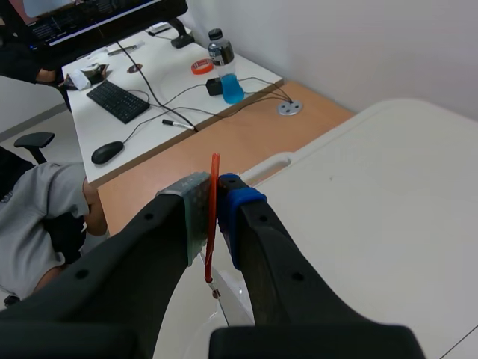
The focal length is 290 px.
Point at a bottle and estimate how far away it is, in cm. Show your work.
Pixel: (221, 52)
Opposite edges: (213, 29), (237, 101)
Size in pixels = sqrt((237 - 213)**2 + (101 - 29)**2) = 76 px
Physical size ~ 22.4 cm
Depth = focal length * physical size / size in pixels = 290 * 22.4 / 76 = 85.5 cm
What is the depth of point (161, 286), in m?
0.09
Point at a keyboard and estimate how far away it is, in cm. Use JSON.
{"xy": [122, 104], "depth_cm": 109.4}
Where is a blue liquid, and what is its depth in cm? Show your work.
Pixel: (233, 93)
Opposite edges: (227, 75), (236, 103)
Size in pixels = sqrt((236 - 227)**2 + (103 - 75)**2) = 29 px
Physical size ~ 9.0 cm
Depth = focal length * physical size / size in pixels = 290 * 9.0 / 29 = 90.0 cm
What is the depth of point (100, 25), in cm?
107.6
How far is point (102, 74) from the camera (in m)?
1.36
